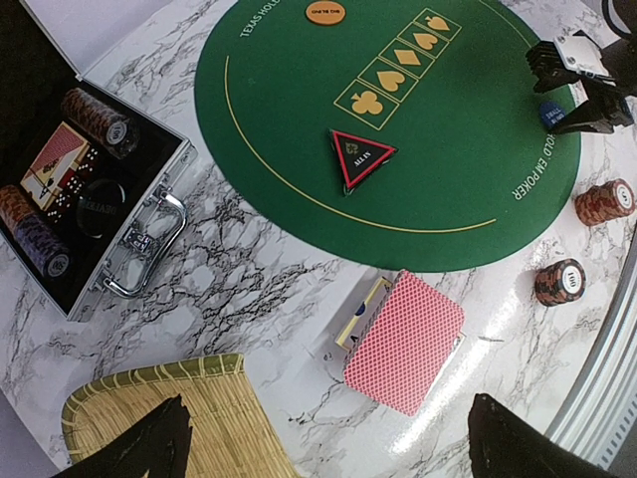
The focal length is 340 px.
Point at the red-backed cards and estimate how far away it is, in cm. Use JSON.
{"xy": [406, 342], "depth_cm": 24.1}
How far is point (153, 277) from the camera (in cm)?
28.4
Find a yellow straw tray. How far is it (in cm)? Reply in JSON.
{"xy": [221, 408], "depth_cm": 24.0}
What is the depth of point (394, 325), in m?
0.24
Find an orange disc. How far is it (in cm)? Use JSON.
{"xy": [325, 13], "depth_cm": 35.2}
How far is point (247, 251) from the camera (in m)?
0.29
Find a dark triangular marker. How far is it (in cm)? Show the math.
Pixel: (358, 156)
Edge pixels: (339, 162), (395, 148)
Size in pixels = √((395 − 339)² + (162 − 148)²) = 58 px
True size ≈ 5.4 cm
Depth = focal length × true size ÷ size in pixels = 340 × 5.4 ÷ 58 = 31.7 cm
